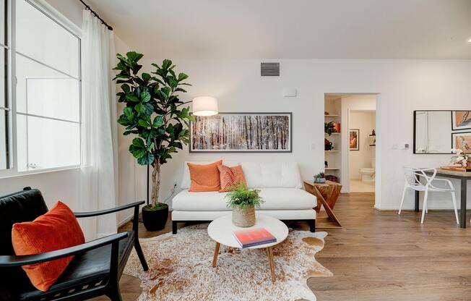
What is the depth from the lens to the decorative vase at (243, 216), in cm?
190.9
